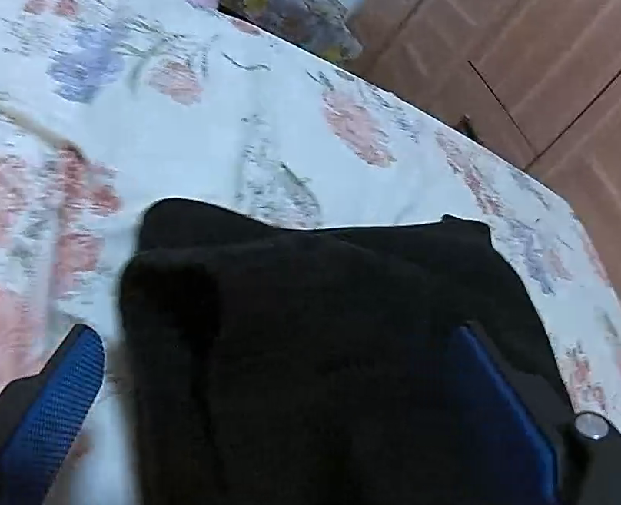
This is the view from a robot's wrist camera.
> Tell me the distance from the camera to the spot at (82,342). Answer in cm. Roughly is fine. Don't use digits.
ten centimetres
> What's the camera's distance to the spot at (379,150)? Answer in cm. Roughly is fine. Don't use digits.
forty-seven centimetres
> Less than 4 centimetres from the camera: is that where the spot at (48,393) is? (Y/N)
N
